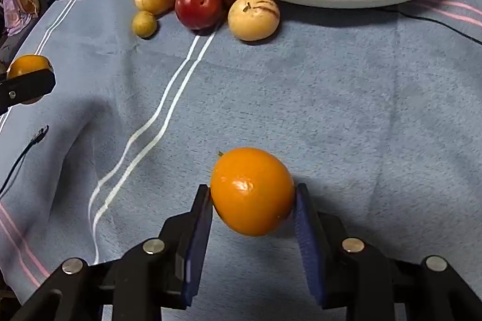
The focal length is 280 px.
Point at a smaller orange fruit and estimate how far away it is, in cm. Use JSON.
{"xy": [252, 191], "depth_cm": 10.2}
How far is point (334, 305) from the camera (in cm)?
6.4
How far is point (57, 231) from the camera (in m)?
0.18
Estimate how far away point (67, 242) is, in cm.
17.5
